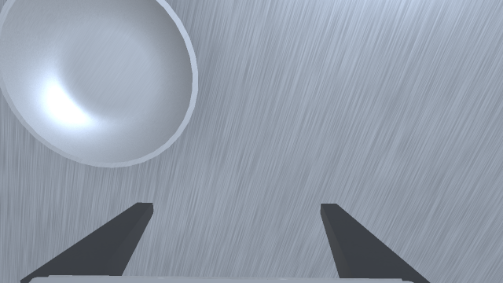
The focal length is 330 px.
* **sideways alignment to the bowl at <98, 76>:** Left by 0.083 meters.
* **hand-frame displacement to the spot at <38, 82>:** Left by 0.114 meters; up by 0.050 meters; forward by 0.049 meters.
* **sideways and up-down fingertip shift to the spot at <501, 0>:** Right by 0.144 meters; up by 0.094 meters.
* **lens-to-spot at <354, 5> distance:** 0.183 meters.
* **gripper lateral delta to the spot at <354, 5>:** Right by 0.063 meters.
